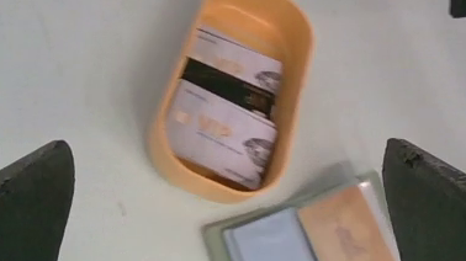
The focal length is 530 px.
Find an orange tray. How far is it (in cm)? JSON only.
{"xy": [247, 11], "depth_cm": 48.7}
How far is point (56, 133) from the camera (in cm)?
38.0
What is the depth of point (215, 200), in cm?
39.0
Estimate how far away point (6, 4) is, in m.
0.404
